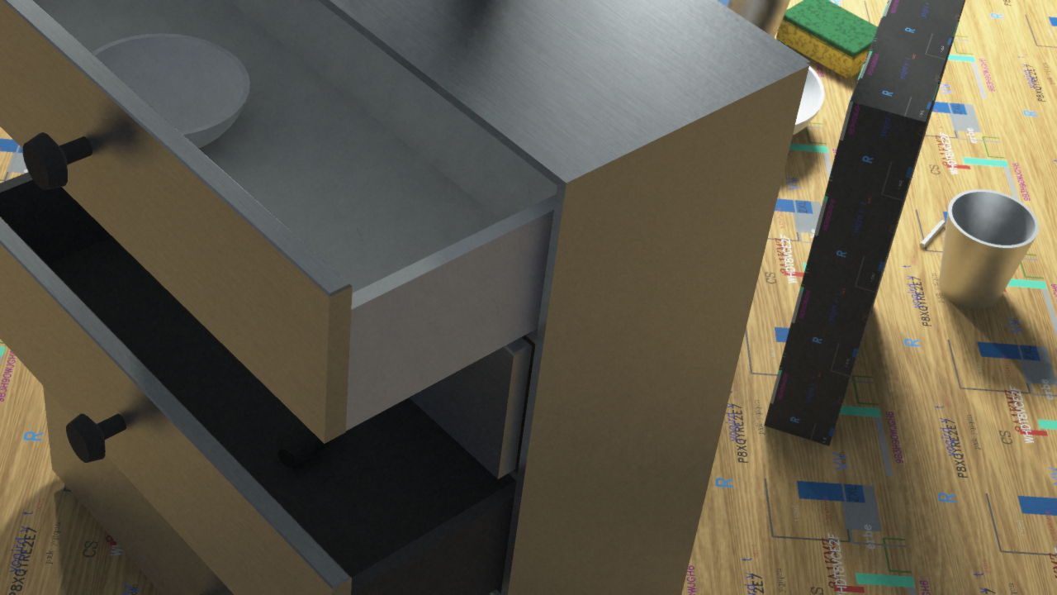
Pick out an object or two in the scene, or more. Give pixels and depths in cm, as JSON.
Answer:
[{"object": "cup", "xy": [978, 261], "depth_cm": 151.4}, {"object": "sponge", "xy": [827, 35], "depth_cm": 179.2}]

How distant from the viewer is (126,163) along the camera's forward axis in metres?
0.865

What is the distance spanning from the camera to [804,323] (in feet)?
4.432

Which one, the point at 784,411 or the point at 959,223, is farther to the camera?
the point at 959,223

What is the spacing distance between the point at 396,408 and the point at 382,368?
29.6cm

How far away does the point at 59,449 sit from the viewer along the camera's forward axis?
128.4cm

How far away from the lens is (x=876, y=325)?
1.530 meters

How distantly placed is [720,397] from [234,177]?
308mm

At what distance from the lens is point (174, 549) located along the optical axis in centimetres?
119.0

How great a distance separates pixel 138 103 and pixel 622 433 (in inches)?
12.65

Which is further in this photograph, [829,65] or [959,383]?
[829,65]

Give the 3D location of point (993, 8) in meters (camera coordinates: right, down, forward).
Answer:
(0.486, -0.302, 1.920)

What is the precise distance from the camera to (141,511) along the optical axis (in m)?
1.209

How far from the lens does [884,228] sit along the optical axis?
127.5 cm

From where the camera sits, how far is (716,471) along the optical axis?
1.388m

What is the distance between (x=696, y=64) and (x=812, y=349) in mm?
502

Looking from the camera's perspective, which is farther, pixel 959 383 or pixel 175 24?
pixel 959 383

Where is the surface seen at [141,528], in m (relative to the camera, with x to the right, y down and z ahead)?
(-0.257, 0.153, 1.222)
